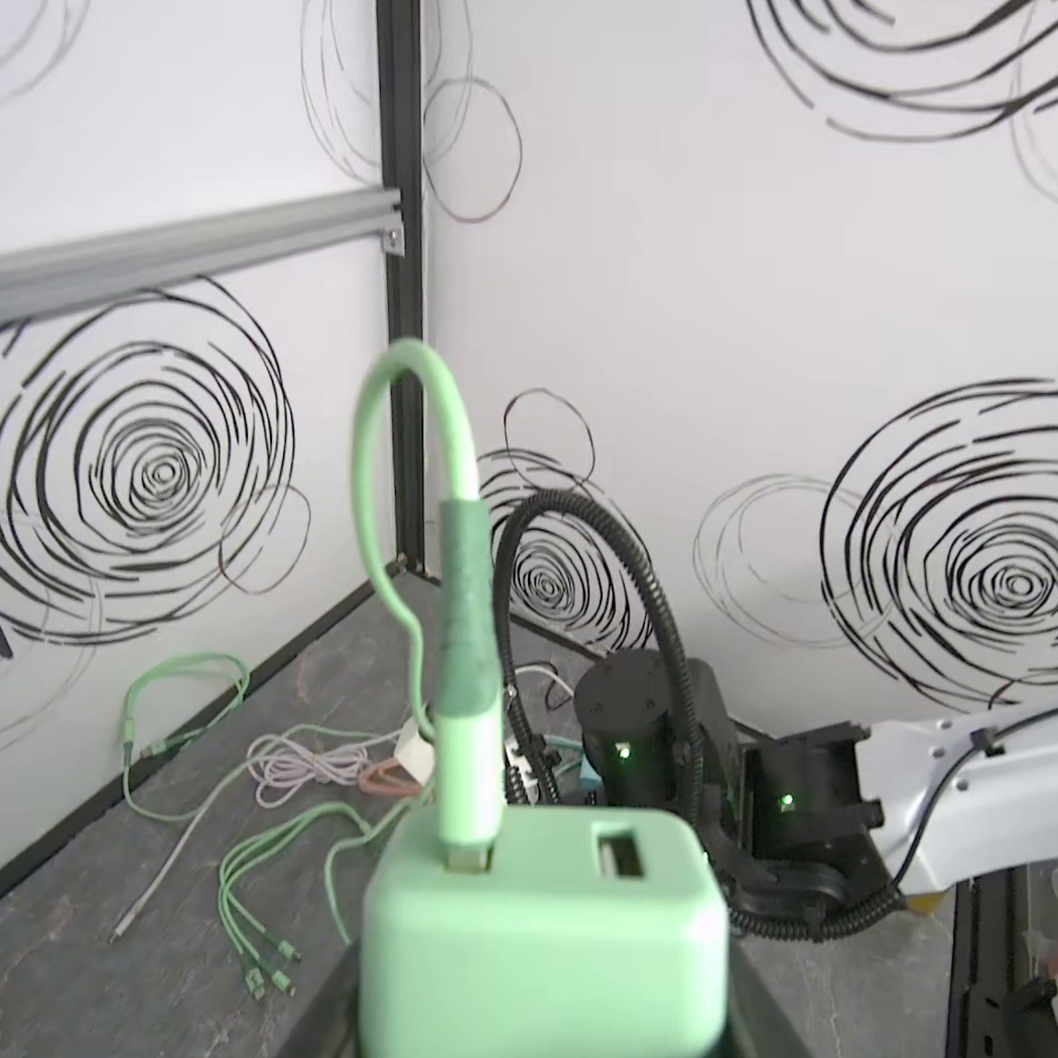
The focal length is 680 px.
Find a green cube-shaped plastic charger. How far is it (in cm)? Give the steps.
Position in the image: (544, 975)
Edge pixels: (361, 990), (725, 990)
Apparent span = 725 − 361 = 364 px
Actual span ≈ 3.9 cm
Distance from the camera = focal length × actual span / apparent span = 680 × 3.9 / 364 = 7.3 cm
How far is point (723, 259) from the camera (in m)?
0.60
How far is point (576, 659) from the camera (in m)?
0.82
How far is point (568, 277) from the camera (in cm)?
67.9
